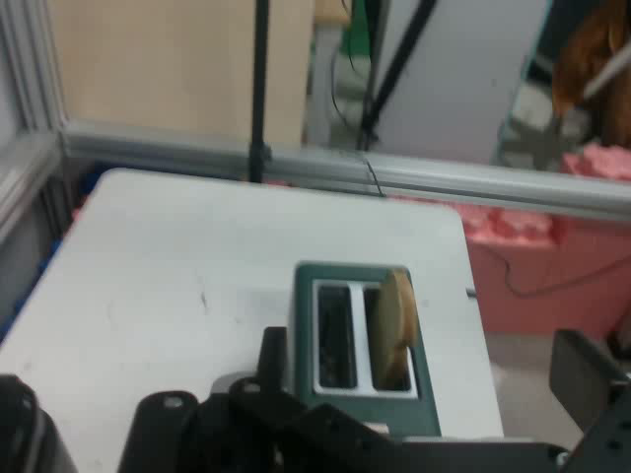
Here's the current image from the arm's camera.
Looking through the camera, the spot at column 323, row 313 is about 626 millimeters away.
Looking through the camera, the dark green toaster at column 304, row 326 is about 571 millimeters away.
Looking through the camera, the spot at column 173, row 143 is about 1107 millimeters away.
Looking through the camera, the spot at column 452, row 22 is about 1343 millimeters away.
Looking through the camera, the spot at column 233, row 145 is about 1127 millimeters away.
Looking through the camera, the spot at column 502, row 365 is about 1767 millimeters away.
